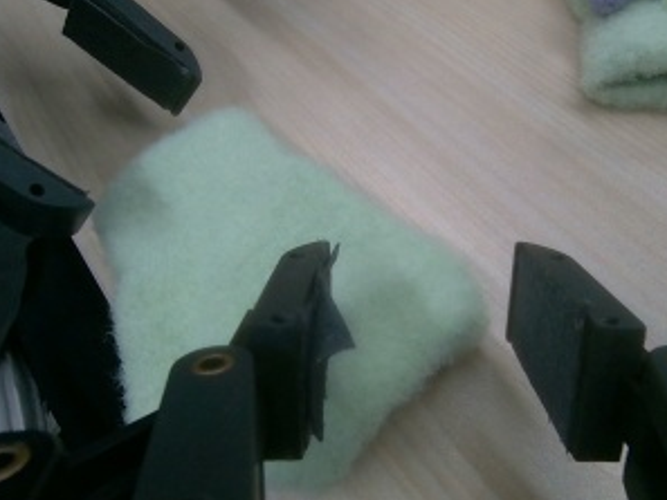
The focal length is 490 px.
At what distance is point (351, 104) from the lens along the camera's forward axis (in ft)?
0.551

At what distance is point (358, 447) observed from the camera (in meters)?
0.117

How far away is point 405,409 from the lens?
12.2 centimetres

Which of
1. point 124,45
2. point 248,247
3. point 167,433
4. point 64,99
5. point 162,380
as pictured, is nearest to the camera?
point 167,433

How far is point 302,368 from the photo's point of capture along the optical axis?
0.231 feet

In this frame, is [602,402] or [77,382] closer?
[602,402]

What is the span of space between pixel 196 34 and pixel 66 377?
16.1 cm

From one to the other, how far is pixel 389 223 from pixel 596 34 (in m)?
0.090

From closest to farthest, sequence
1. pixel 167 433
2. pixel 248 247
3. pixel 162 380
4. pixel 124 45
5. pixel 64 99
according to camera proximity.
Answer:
pixel 167 433
pixel 162 380
pixel 248 247
pixel 124 45
pixel 64 99

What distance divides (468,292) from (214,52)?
14.0 centimetres

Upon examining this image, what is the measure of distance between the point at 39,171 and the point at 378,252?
0.270 ft

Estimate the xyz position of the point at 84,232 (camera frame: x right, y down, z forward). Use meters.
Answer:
(-0.081, -0.006, 0.167)

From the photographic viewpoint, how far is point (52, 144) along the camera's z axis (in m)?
0.191

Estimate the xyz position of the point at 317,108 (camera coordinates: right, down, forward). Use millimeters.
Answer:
(-5, -49, 170)

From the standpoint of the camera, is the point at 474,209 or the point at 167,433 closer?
the point at 167,433

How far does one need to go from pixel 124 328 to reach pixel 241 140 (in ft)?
0.204

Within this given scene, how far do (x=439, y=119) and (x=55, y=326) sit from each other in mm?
200

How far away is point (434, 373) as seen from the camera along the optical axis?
4.85 inches

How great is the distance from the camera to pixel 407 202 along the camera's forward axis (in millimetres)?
147

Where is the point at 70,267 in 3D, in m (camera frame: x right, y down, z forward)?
(-0.128, 0.009, 0.250)

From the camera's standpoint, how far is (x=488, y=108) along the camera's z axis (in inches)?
6.08

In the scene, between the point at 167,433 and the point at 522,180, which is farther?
the point at 522,180

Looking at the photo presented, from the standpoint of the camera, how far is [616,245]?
12.7 cm
